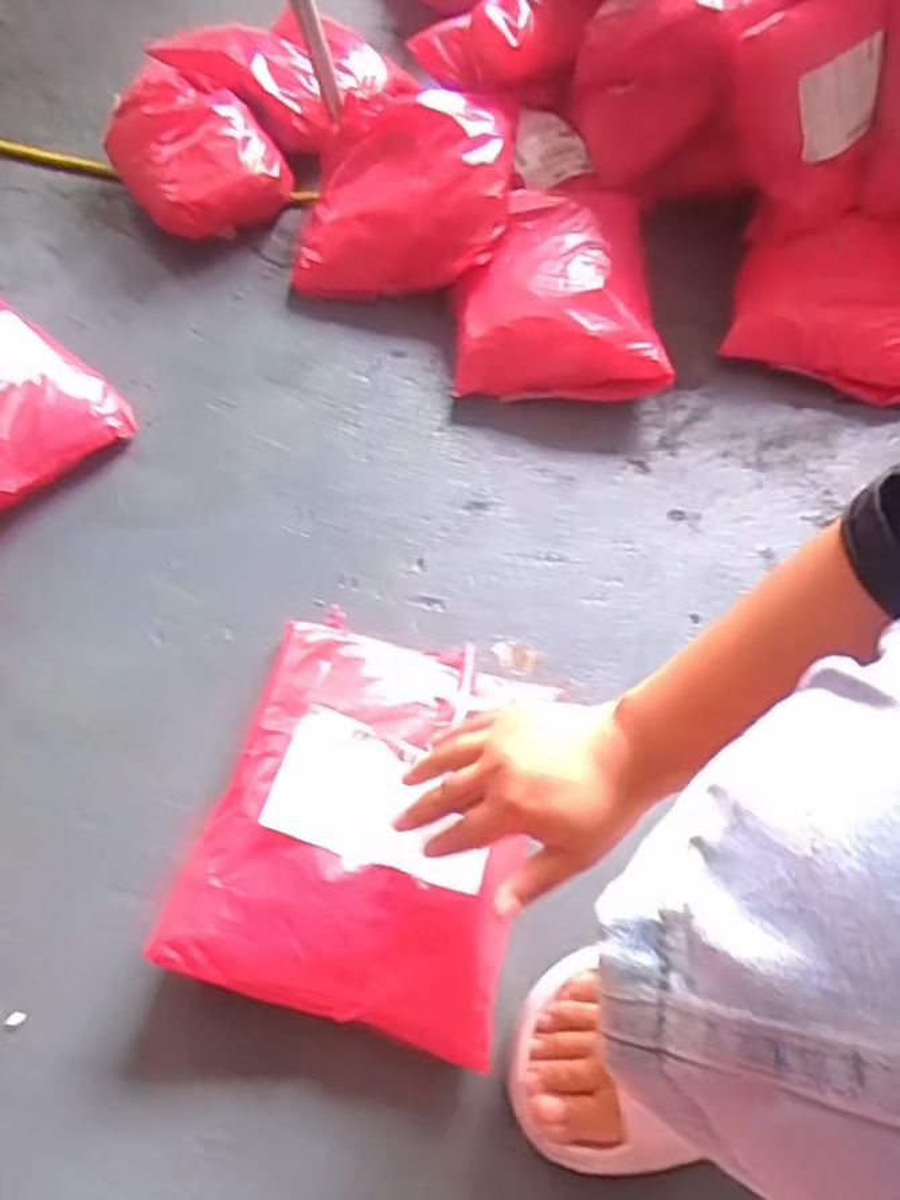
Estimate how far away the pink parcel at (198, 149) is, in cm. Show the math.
Edge pixels: (135, 75), (277, 217)
Actual size ~ 18.9 cm
Size in pixels = sqrt((277 - 135)**2 + (217 - 75)**2) = 201 px
Focal length ~ 880 px
Distance = focal length * actual size / size in pixels = 880 * 18.9 / 201 = 82.7 cm
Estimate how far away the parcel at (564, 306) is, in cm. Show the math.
Edge pixels: (454, 370), (675, 371)
Actual size ~ 19.5 cm
Size in pixels = sqrt((675 - 454)**2 + (371 - 370)**2) = 221 px
Distance = focal length * actual size / size in pixels = 880 * 19.5 / 221 = 77.6 cm
